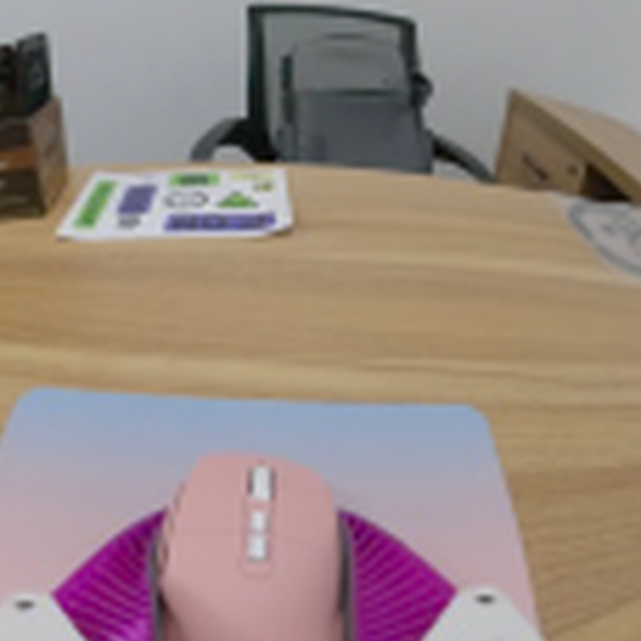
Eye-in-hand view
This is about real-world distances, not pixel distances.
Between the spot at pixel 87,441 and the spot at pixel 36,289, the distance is 15 cm.
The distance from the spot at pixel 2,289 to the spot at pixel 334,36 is 104 cm.
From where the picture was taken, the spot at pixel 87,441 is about 22 cm away.
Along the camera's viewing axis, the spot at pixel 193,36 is 133 cm out.
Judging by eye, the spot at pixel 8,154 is 35 cm from the camera.
